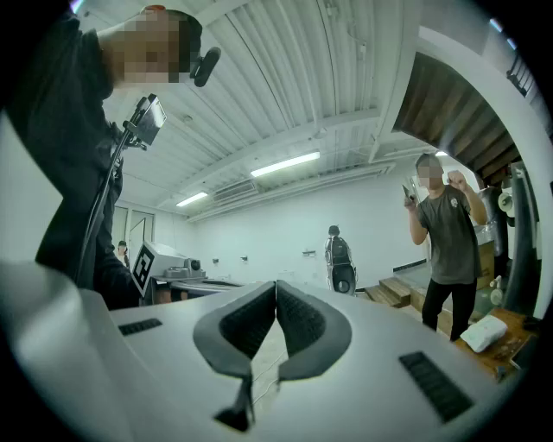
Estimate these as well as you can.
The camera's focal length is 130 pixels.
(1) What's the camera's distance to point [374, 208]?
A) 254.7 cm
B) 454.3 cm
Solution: A) 254.7 cm
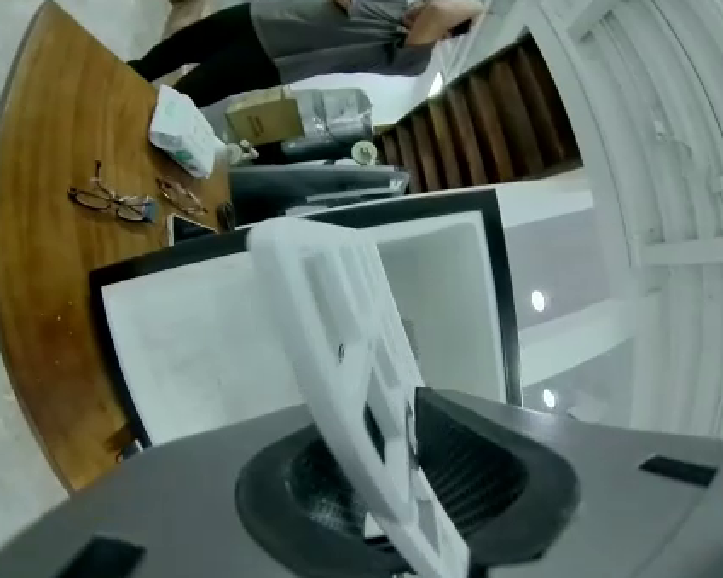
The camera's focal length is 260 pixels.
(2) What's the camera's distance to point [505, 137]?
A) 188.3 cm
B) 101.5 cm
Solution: A) 188.3 cm
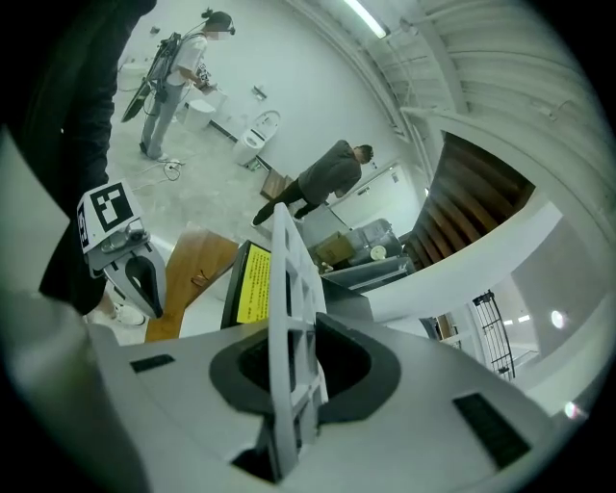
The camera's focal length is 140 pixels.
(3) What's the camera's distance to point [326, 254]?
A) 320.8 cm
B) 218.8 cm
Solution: B) 218.8 cm
